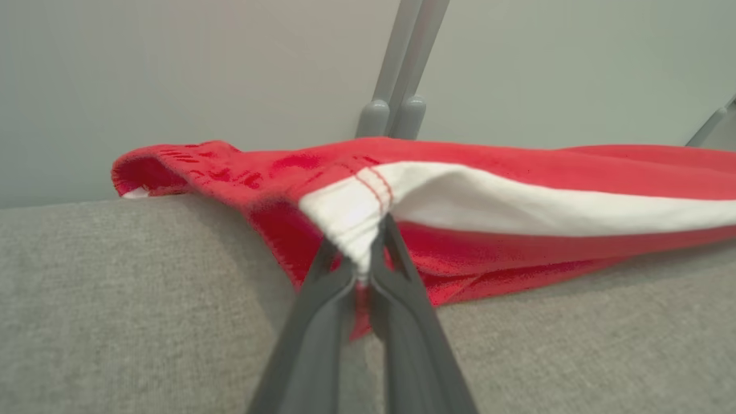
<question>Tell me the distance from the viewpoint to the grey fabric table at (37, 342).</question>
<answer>9.2 cm</answer>
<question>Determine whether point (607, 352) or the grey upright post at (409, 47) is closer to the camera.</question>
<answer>point (607, 352)</answer>
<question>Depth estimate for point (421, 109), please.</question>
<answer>52.7 cm</answer>
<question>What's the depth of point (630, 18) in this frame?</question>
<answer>55.9 cm</answer>
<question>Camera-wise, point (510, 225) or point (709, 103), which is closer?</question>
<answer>point (510, 225)</answer>
